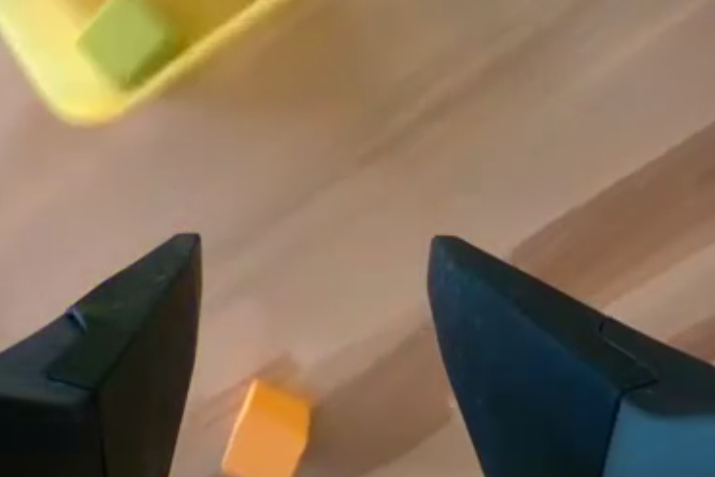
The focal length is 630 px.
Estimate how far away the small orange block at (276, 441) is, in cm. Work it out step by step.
Physical span ≈ 2.9 cm
Edge pixels: (237, 425), (301, 451)
Apparent span = √((301 − 237)² + (451 − 425)²) = 69 px
Distance = focal length × physical span ÷ apparent span = 630 × 2.9 ÷ 69 = 26.5 cm
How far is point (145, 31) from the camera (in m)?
0.26
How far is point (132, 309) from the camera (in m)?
0.07
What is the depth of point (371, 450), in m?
0.28
